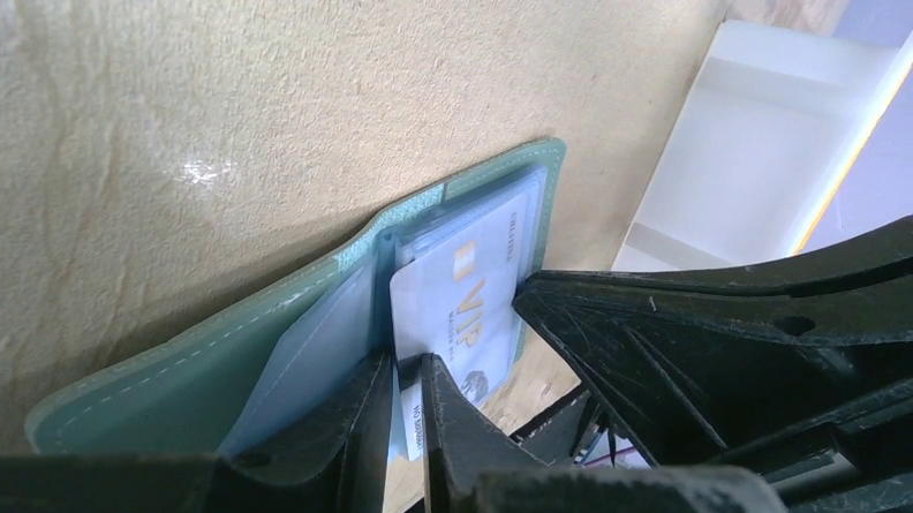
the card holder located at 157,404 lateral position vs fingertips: Left: 0.043 meters.
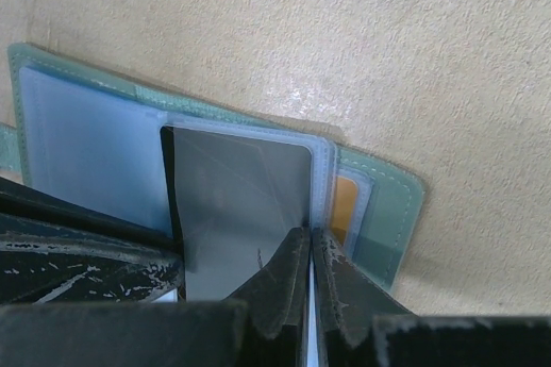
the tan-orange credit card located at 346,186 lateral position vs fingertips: Right: 0.010 meters.
